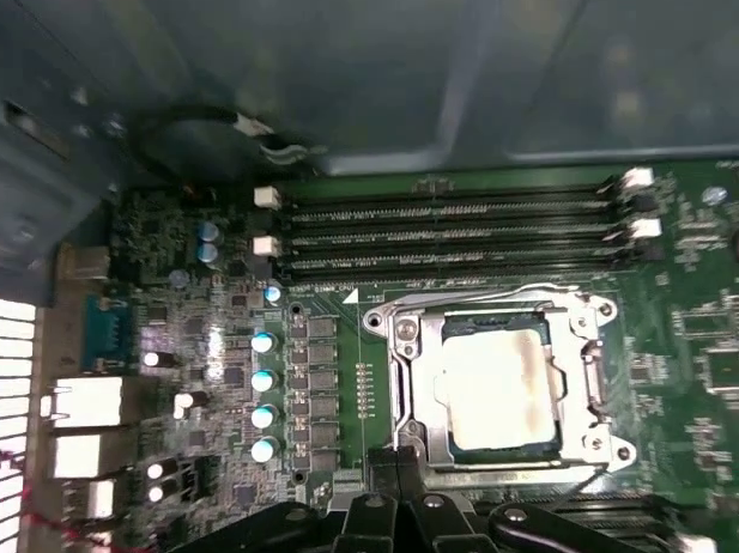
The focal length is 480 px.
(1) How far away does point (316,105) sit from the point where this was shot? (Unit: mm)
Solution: 158 mm
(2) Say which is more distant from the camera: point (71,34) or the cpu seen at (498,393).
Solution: The cpu seen at (498,393)
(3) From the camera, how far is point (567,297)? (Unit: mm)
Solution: 191 mm
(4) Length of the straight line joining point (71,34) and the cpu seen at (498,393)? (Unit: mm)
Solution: 174 mm
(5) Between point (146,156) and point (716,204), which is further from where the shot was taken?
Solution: Point (716,204)
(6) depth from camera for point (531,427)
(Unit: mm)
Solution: 177 mm
